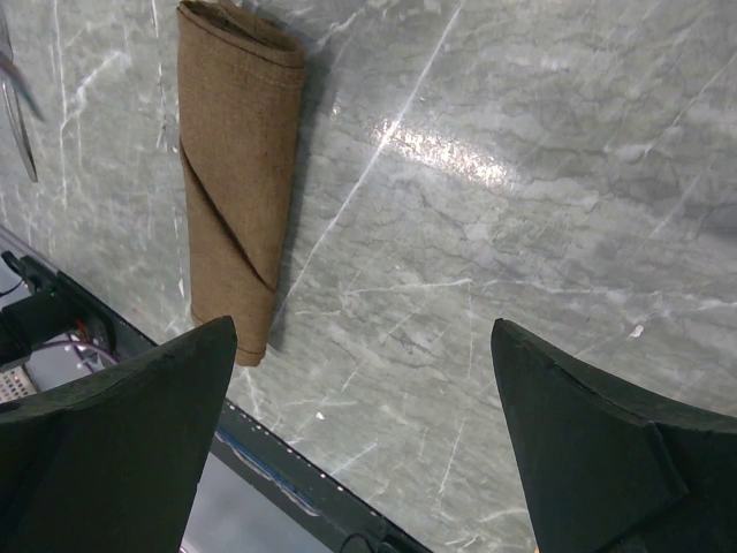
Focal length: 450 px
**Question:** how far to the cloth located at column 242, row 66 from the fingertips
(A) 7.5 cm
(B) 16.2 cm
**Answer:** B

